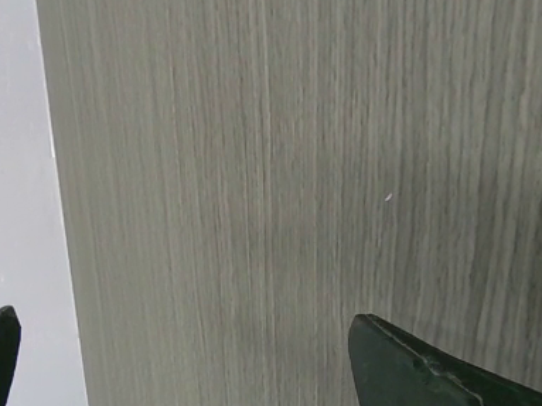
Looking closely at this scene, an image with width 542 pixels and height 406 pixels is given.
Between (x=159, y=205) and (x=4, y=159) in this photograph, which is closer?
(x=159, y=205)

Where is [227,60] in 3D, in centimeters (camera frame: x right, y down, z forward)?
(-1.8, -5.5, 22.2)

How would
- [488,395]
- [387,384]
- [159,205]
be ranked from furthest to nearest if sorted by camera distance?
[159,205], [387,384], [488,395]

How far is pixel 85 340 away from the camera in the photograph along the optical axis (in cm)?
39.0

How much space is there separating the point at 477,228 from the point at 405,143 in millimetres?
32

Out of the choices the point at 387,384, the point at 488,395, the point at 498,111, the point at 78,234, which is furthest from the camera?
the point at 78,234

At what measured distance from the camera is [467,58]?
0.15m

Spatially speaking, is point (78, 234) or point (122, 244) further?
point (78, 234)

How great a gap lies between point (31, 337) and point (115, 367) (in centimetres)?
6.8

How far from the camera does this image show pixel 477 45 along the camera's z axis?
0.15 metres

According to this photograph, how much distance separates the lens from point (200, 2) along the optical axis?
0.23 meters

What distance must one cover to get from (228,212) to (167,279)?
0.07 metres

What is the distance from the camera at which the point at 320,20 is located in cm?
18.6

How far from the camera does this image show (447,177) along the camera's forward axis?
163 mm

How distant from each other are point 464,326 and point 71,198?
0.27 m

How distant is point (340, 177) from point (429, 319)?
5.3 centimetres

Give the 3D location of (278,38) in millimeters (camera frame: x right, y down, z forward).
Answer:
(2, -57, 201)

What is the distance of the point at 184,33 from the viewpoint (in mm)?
238

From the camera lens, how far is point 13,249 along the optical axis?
1.162ft

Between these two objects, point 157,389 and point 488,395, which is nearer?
point 488,395

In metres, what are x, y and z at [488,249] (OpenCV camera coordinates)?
(0.059, 0.013, 0.158)

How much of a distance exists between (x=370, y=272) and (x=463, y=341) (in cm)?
3.6

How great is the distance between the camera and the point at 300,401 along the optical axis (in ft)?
0.74
